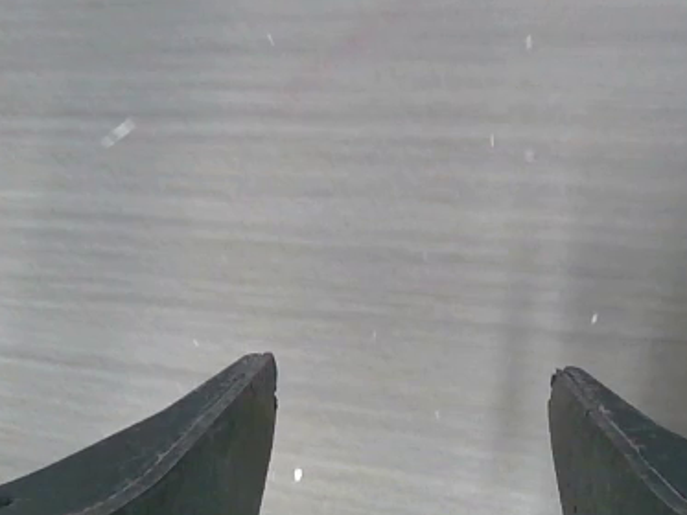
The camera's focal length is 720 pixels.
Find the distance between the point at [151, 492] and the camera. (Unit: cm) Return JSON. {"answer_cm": 8.4}
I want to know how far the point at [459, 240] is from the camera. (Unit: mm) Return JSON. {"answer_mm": 373}
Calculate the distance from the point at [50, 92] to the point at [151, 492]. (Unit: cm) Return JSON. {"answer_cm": 46.4}
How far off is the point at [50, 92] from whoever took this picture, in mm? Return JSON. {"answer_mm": 496}
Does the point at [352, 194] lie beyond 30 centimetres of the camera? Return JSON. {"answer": true}
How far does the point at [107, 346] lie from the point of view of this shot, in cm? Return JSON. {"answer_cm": 43.9}
